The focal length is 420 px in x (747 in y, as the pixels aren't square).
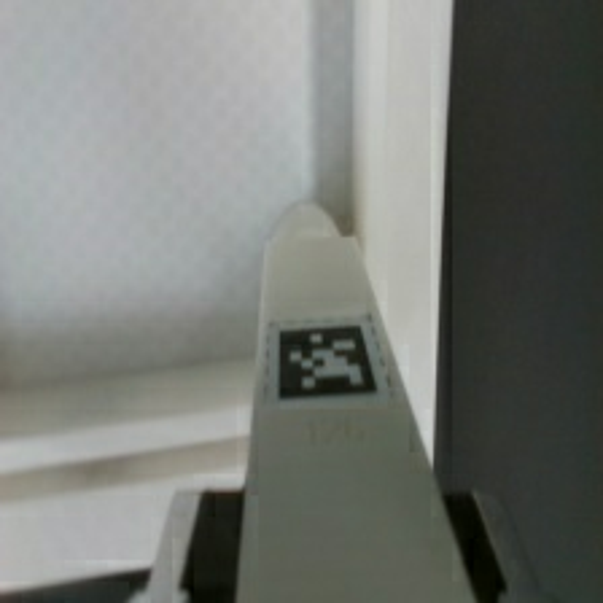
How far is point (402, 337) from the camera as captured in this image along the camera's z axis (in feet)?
0.508

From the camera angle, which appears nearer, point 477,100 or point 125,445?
point 125,445

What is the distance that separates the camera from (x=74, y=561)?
15.5 centimetres

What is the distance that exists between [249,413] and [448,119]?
10.3 centimetres

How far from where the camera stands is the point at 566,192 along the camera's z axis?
183mm

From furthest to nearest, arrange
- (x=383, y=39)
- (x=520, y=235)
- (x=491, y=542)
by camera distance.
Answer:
(x=520, y=235)
(x=383, y=39)
(x=491, y=542)

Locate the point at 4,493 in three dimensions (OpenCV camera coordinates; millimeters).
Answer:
(-107, 39, 151)

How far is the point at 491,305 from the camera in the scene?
0.189m

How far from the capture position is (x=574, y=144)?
0.589ft

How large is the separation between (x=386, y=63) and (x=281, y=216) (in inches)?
2.14

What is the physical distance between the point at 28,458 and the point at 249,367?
79mm

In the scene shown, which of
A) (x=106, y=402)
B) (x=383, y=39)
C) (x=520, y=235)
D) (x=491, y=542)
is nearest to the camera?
(x=491, y=542)

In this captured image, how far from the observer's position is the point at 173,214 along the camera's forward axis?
166 mm

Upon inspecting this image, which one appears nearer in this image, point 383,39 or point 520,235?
point 383,39

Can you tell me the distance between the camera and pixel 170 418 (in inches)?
5.84

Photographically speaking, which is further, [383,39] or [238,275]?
[238,275]

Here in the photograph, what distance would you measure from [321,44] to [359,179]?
33 mm

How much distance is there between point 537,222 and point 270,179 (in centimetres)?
11.5

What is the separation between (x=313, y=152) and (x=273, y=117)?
17mm

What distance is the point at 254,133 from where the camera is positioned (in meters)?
0.164

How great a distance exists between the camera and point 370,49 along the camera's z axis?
136 millimetres

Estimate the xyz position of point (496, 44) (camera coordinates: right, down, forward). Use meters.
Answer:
(0.075, -0.056, 0.169)

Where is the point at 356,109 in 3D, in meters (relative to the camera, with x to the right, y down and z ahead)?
(0.019, -0.040, 0.160)
